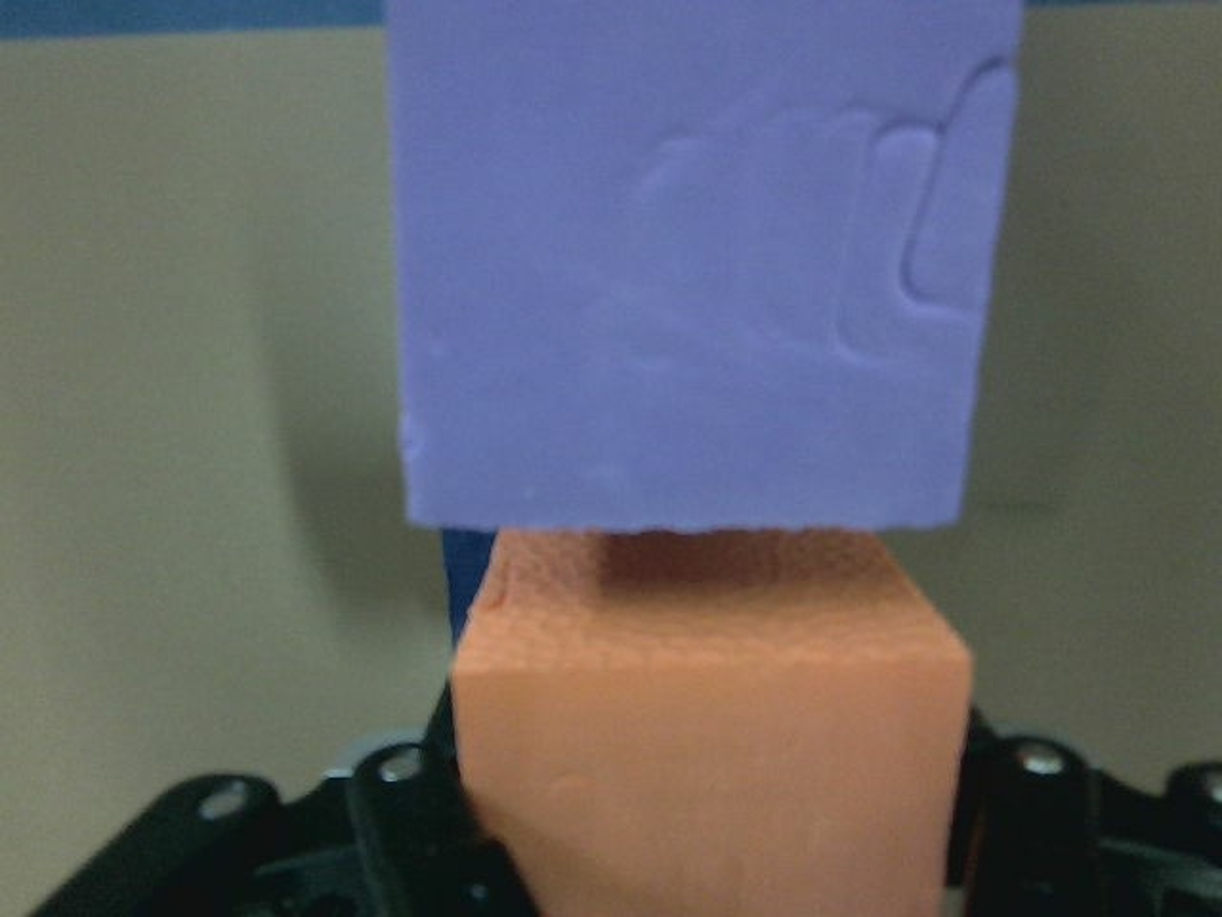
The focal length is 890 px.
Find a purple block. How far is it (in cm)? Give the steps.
Pixel: (697, 224)
Endpoints: (400, 265), (990, 265)
Span in pixels = 990 - 400 = 590 px
Actual span ≈ 5.6 cm
Distance from the camera = focal length · actual span / span in pixels = 890 · 5.6 / 590 = 8.4 cm
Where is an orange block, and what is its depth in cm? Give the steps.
Pixel: (711, 725)
Endpoints: (457, 724), (965, 724)
Span in pixels = 965 - 457 = 508 px
Actual span ≈ 5.7 cm
Distance from the camera = focal length · actual span / span in pixels = 890 · 5.7 / 508 = 10.0 cm
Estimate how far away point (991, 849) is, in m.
0.09
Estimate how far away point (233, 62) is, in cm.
13.6
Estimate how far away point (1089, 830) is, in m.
0.09
